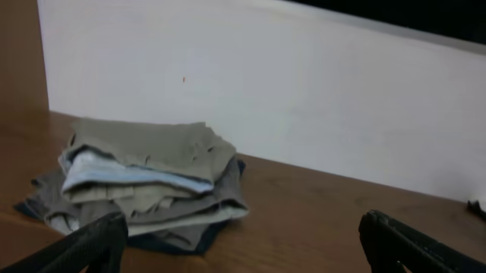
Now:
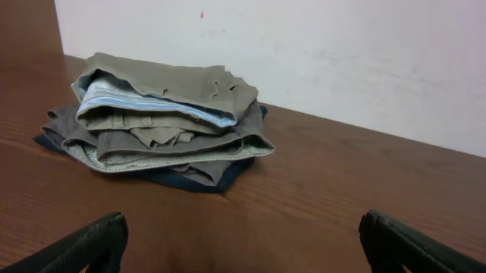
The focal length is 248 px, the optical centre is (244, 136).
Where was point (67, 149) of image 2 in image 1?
[49, 221]
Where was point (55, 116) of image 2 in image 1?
[39, 185]
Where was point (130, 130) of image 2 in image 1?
[113, 201]
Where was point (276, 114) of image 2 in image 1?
[254, 165]
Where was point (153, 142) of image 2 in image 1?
[135, 211]
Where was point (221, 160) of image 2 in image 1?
[199, 223]
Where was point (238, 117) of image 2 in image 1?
[216, 179]
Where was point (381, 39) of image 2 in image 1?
[345, 97]
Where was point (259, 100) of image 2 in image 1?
[238, 151]
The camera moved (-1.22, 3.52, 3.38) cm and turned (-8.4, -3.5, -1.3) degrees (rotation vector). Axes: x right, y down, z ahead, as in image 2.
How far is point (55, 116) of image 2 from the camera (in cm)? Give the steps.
Match in image 1: (39, 185)
Lens distortion: small
With the camera's turn undone = (39, 185) rotated by (8.4, 3.5, 1.3) degrees = (66, 142)
Disparity in y = 142 - 116 = 26 px
Pixels from centre = 142 - 136 = 6 px
Depth = (focal length · move down - pixels from centre · move ahead) / disparity = (248 · 3.52 - 6 · 3.38) / 26 = (872.96 - 20.28) / 26 = 852.68 / 26 = 32.8 cm
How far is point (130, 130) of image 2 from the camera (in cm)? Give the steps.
Match in image 1: (113, 201)
Lens distortion: small
With the camera's turn undone = (113, 201) rotated by (8.4, 3.5, 1.3) degrees = (134, 159)
Disparity in y = 159 - 130 = 29 px
Pixels from centre = 159 - 136 = 23 px
Depth = (focal length · move down - pixels from centre · move ahead) / disparity = (248 · 3.52 - 23 · 3.38) / 29 = (872.96 - 77.74) / 29 = 795.22 / 29 = 27.4 cm
